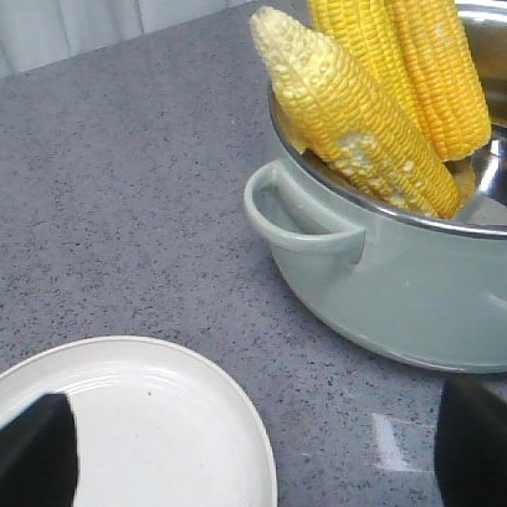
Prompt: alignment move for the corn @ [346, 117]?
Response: Translate 4.8 centimeters right and 3.0 centimeters up.

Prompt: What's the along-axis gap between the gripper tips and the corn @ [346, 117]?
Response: Looks like 20.8 centimeters.

